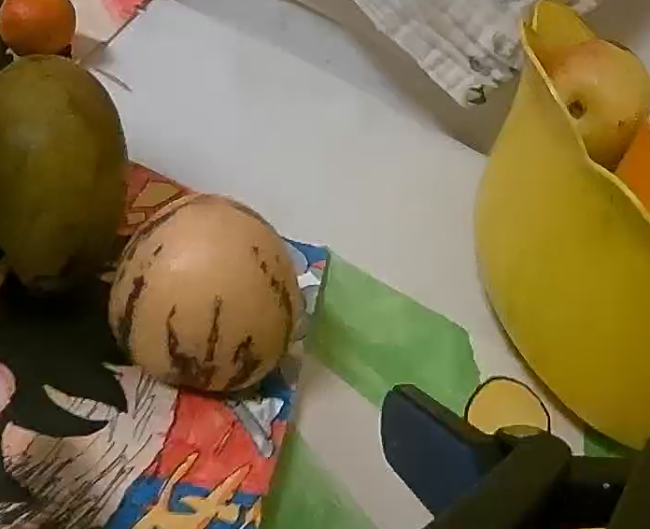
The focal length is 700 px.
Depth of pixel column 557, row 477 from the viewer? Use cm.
8.3 centimetres
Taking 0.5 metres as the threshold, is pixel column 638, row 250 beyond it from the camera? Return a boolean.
false
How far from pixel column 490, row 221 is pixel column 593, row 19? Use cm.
13.2 centimetres
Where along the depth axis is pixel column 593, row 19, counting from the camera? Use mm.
324 millimetres
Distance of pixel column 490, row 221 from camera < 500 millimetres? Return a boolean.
true
